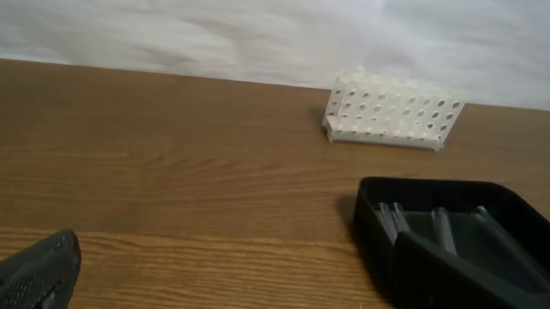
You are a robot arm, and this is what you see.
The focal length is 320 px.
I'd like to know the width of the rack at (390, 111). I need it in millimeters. 98 mm
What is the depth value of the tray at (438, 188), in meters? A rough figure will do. 0.35 m
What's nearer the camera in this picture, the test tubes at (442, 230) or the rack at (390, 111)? the test tubes
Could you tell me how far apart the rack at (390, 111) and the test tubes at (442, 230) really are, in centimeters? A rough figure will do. 19 cm
